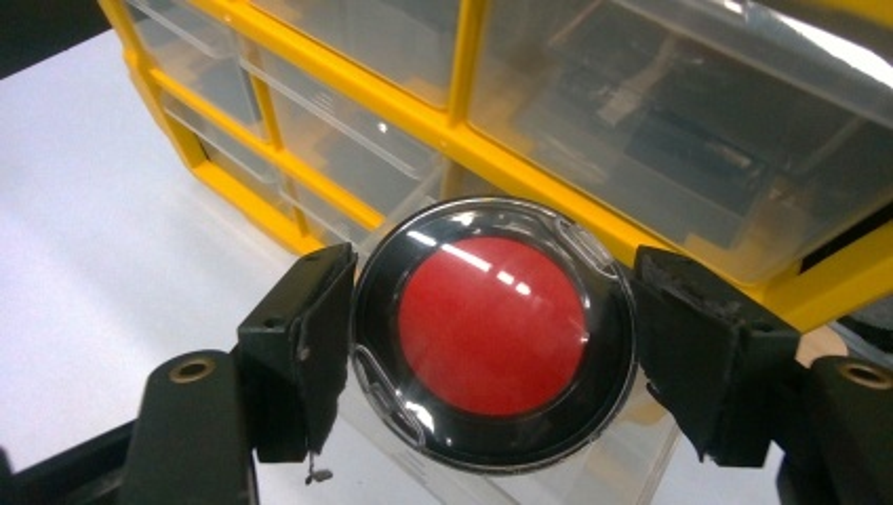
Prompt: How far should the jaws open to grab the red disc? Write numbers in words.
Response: three centimetres

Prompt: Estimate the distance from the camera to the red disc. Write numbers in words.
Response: eight centimetres

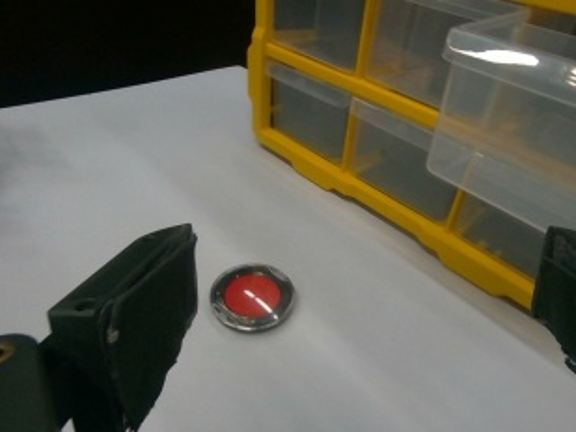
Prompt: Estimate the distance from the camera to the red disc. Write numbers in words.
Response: thirty centimetres

